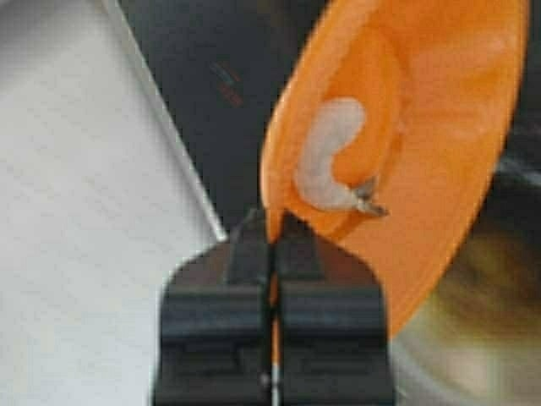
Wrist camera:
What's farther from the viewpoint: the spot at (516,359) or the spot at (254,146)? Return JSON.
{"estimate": "spot at (254,146)"}
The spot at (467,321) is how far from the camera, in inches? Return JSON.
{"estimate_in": 13}
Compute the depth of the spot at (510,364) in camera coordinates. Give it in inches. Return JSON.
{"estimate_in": 12}
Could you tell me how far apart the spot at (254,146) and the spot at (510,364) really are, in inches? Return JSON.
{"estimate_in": 9}
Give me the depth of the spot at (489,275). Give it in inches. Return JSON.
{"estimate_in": 13}
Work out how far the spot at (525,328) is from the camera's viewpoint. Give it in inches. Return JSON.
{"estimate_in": 13}
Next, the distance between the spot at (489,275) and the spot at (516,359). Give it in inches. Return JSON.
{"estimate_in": 2}
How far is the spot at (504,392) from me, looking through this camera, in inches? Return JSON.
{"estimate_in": 12}
